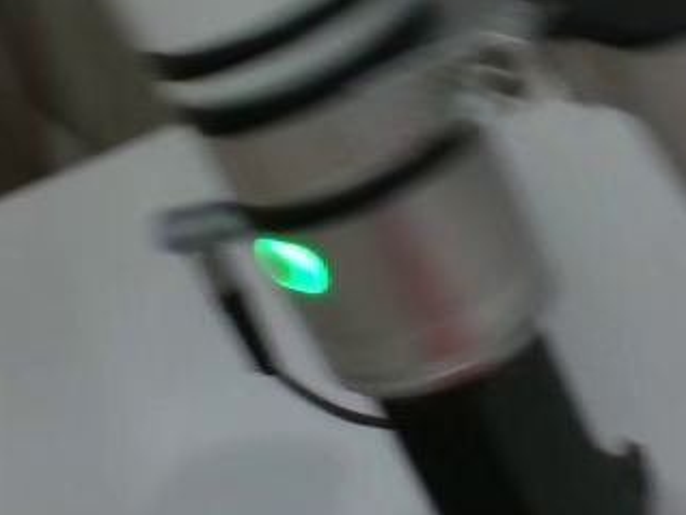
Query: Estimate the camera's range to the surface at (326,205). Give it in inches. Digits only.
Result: 11.2
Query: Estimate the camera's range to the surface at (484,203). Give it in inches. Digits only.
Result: 11.7
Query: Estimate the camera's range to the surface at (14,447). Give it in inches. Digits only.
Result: 23.2
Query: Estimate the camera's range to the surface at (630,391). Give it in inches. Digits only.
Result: 20.5
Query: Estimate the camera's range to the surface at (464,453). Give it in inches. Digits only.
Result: 12.6
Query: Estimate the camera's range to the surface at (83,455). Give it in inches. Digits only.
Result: 22.6
